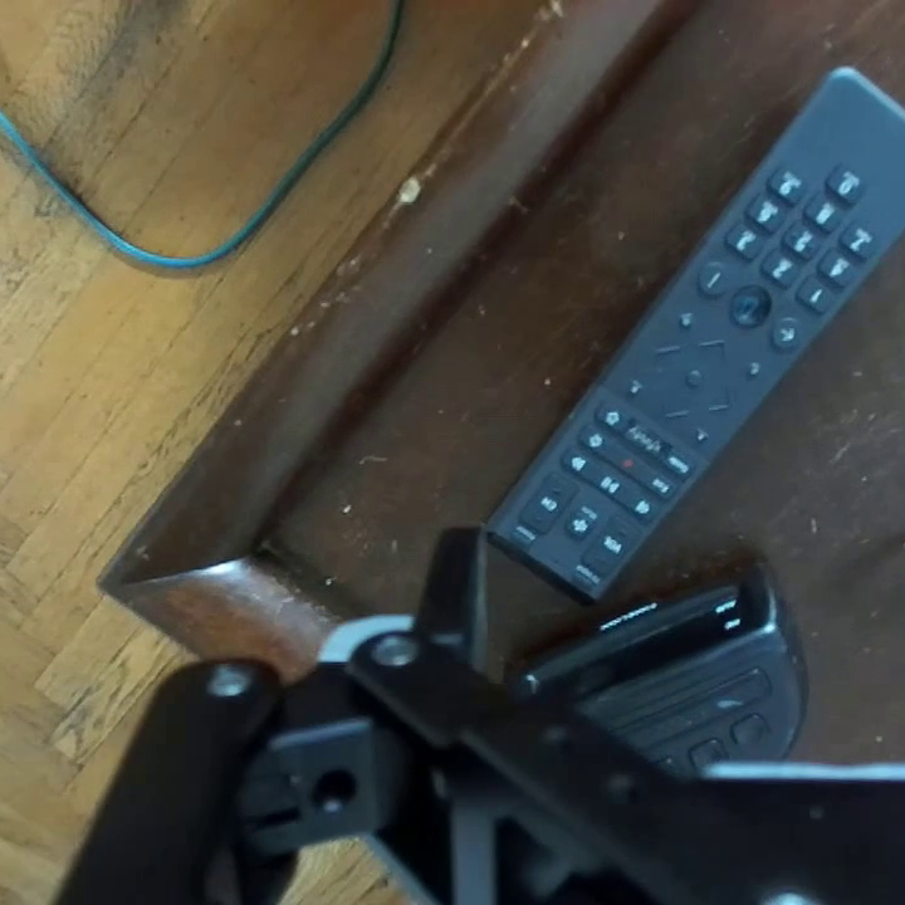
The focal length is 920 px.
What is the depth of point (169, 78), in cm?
90.4
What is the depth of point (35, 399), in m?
1.00
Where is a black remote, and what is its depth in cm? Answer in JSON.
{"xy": [712, 340], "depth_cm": 27.6}
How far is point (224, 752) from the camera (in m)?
0.10
